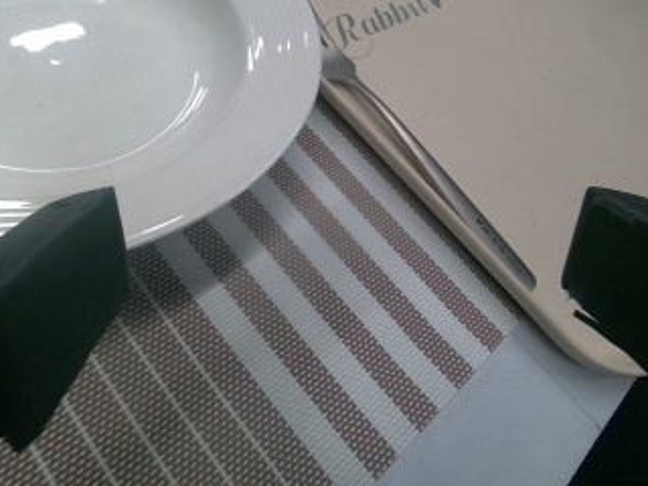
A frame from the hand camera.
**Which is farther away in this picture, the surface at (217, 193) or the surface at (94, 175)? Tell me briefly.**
I'd go with the surface at (94, 175).

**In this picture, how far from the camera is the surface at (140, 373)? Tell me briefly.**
14.5 cm.

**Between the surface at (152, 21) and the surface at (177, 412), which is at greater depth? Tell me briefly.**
The surface at (152, 21).

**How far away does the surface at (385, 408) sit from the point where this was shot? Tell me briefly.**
Estimated at 15.9 cm.

